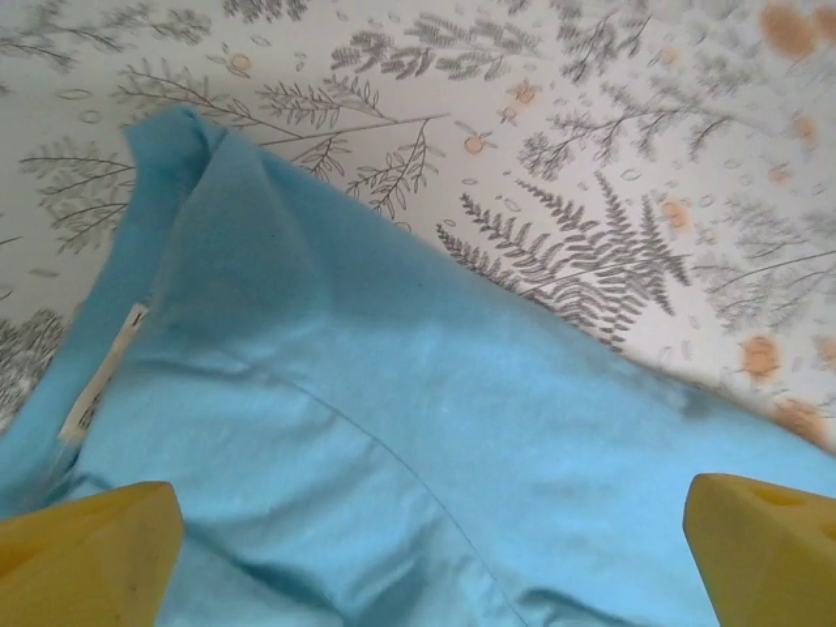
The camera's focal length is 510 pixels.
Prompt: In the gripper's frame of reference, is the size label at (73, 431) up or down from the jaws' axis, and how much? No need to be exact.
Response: Go 4 centimetres down.

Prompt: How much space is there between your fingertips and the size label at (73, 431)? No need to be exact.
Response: That's about 14 centimetres.

